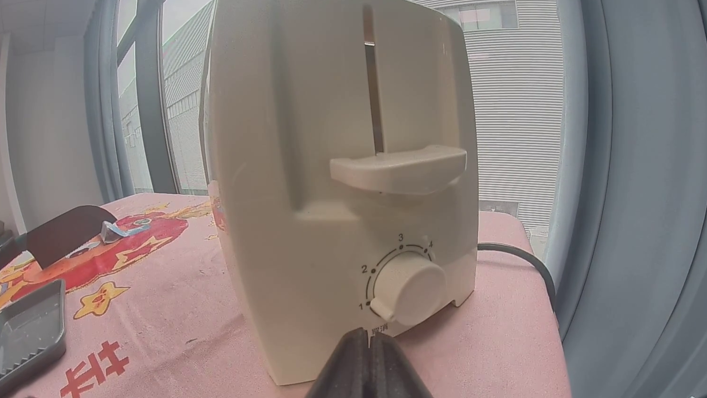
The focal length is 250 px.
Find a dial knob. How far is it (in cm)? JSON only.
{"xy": [406, 291], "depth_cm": 9.2}
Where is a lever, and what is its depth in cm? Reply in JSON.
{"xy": [397, 170], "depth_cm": 7.4}
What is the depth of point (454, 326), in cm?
12.4
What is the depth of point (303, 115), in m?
0.076
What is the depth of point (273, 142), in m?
0.073
